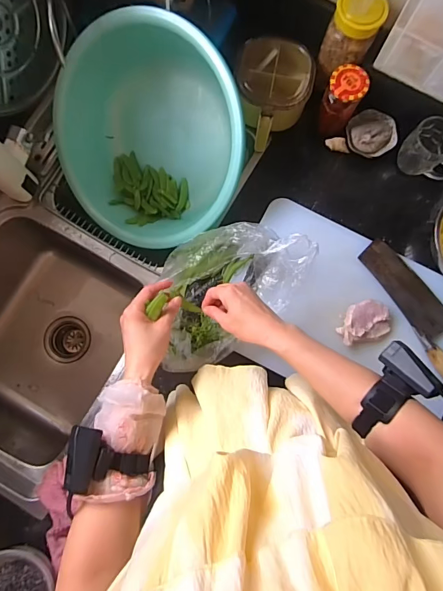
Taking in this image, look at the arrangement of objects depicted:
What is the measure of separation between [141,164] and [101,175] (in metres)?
0.087

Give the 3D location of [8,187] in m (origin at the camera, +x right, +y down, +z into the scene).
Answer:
(-0.379, -0.192, 0.689)

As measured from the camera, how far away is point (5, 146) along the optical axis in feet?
2.129

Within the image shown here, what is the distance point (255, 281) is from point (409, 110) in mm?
513

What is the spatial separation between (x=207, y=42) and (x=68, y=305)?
63.8cm

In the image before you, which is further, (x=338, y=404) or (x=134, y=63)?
(x=134, y=63)

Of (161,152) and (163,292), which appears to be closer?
(163,292)

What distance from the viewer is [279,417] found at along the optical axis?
482mm

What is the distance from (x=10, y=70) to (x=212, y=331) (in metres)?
0.580

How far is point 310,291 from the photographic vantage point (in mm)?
755

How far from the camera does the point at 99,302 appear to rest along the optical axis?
36.92 inches

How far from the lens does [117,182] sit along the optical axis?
816 millimetres

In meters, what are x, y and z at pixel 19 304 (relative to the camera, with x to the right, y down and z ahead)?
(-0.476, 0.022, 0.912)

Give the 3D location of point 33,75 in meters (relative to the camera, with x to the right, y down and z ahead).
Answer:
(-0.408, -0.480, 0.841)

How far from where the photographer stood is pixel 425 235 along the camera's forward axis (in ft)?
2.494

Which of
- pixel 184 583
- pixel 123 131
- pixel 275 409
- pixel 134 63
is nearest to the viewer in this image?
pixel 184 583

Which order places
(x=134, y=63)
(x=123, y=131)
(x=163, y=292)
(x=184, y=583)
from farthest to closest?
(x=123, y=131)
(x=134, y=63)
(x=163, y=292)
(x=184, y=583)

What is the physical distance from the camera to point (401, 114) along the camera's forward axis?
826 millimetres

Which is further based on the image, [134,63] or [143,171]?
[143,171]

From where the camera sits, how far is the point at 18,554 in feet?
1.922

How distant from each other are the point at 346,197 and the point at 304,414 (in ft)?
1.457

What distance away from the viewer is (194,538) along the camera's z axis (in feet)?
0.928

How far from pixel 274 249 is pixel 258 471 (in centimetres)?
35.1
